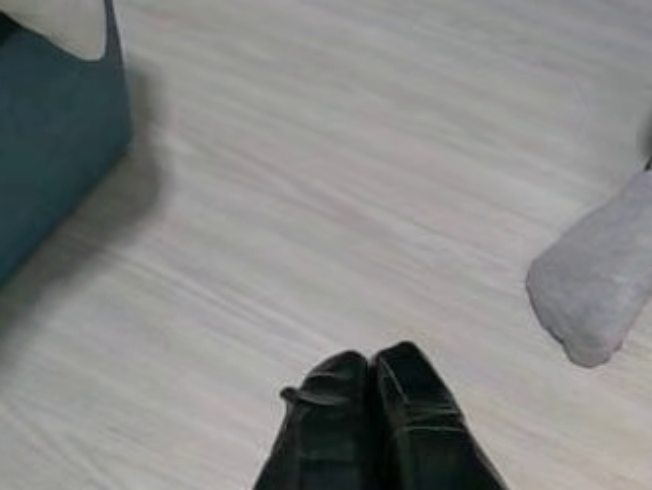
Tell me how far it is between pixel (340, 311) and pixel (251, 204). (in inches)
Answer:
My estimate is 5.3 in.
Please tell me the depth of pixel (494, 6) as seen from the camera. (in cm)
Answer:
About 87.5 cm from the camera.
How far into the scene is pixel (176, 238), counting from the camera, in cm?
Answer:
It's 68.1 cm away.
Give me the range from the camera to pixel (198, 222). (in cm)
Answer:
69.3 cm, roughly.
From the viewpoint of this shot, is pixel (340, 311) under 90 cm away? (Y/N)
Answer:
Y
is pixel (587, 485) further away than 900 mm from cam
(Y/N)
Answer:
N
